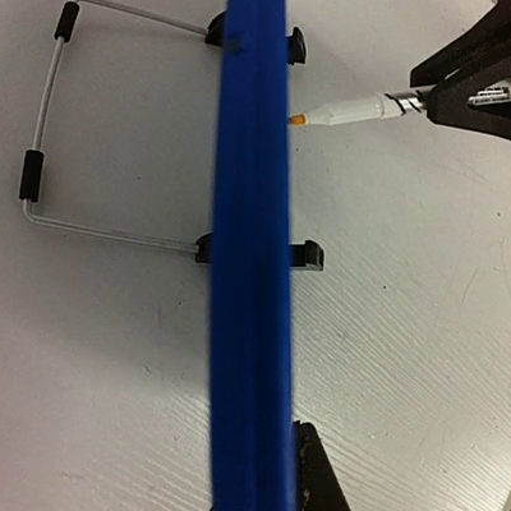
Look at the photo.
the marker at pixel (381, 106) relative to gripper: 35 mm right, 58 mm up, 93 mm forward
